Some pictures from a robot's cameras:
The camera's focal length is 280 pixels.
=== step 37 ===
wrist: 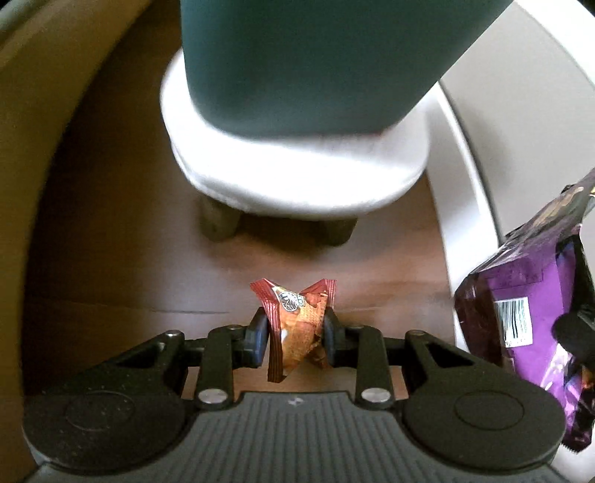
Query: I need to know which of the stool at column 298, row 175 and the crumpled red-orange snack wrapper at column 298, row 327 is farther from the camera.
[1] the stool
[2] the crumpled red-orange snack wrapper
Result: [1] the stool
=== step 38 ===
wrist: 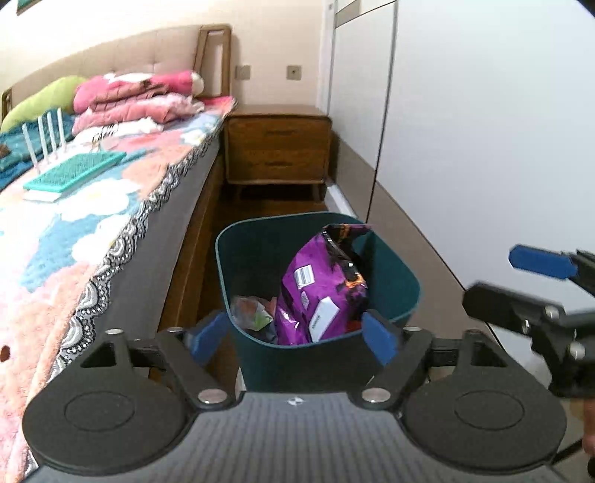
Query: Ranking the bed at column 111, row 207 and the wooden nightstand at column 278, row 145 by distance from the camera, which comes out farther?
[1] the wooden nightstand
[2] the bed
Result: [1] the wooden nightstand
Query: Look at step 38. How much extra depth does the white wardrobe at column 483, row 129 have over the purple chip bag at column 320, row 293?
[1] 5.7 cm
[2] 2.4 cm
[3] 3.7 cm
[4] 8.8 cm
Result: [4] 8.8 cm
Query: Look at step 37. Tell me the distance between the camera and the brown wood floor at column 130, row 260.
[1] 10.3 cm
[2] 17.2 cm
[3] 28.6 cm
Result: [3] 28.6 cm
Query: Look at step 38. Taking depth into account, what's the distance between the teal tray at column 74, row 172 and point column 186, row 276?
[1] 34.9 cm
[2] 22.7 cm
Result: [1] 34.9 cm
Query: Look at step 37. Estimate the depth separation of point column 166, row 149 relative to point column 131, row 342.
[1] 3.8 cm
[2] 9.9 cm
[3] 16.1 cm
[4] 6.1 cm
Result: [4] 6.1 cm
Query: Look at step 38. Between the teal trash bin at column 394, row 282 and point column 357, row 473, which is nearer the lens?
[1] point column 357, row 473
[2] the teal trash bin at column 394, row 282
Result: [1] point column 357, row 473
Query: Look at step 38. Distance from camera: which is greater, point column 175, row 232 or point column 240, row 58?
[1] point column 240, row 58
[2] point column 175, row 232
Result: [1] point column 240, row 58
